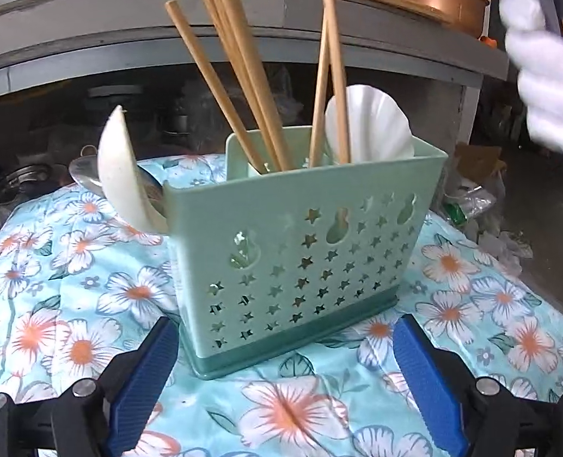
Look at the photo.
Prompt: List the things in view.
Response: I can see a green utensil holder, wooden sticks, white spoon-like utensils, a floral cloth, gripper fingers, a grey ledge and plastic bags.

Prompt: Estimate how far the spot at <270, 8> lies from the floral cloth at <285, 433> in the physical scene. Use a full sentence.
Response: The direct distance between the floral cloth at <285, 433> and the spot at <270, 8> works out to 46.1 centimetres.

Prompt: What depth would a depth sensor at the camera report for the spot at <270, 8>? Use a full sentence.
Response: In this image, the depth of the spot at <270, 8> is roughly 37.4 centimetres.

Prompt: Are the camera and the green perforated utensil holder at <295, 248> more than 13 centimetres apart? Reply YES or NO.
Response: YES

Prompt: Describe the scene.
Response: A pale green holder with star-shaped cutouts stands on a light blue floral cloth, holding wooden sticks and white utensils. Two dark gripper fingers with blue parts reach in from the bottom of the view. Behind it are a grey ledge and a dark, cluttered area with plastic bags.

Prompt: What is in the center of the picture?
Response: It is a pale green utensil holder with star-shaped holes.

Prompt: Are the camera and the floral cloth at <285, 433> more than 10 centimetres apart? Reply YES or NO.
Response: YES

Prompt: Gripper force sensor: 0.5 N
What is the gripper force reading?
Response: It reads 0.5 N.

